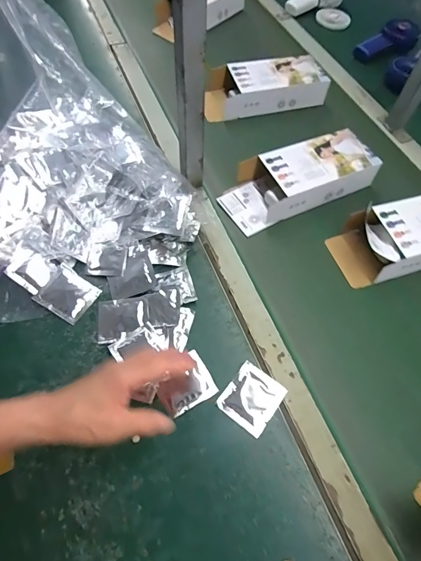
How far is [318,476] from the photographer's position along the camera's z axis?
0.400 metres

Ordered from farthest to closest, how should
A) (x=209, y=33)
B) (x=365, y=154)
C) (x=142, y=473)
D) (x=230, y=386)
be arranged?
(x=209, y=33)
(x=365, y=154)
(x=230, y=386)
(x=142, y=473)

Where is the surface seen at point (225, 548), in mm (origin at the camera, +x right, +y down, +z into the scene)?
(16, 283, 361)

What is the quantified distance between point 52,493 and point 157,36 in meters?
1.005

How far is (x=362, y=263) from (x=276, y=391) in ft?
0.850

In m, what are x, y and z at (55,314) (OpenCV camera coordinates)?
(-0.217, 0.048, 0.478)

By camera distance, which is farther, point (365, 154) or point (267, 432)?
point (365, 154)

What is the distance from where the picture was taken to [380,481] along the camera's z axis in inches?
16.44

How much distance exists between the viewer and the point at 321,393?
0.494 m

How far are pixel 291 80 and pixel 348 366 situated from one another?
573 millimetres

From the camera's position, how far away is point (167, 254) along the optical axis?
21.00 inches

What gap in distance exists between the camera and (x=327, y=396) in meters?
0.491

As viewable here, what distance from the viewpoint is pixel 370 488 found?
1.349 feet

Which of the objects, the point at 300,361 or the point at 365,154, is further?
the point at 365,154

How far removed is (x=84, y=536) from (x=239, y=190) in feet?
1.729

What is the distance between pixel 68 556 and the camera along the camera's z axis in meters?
0.353

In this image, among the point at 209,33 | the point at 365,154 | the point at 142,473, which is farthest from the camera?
the point at 209,33

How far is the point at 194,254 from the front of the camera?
1.760ft

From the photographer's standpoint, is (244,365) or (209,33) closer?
(244,365)

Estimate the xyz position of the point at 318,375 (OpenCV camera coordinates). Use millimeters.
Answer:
(159, 141, 505)

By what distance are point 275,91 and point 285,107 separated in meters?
0.046

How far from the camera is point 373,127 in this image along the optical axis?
2.390 feet

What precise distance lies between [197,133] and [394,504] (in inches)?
21.44
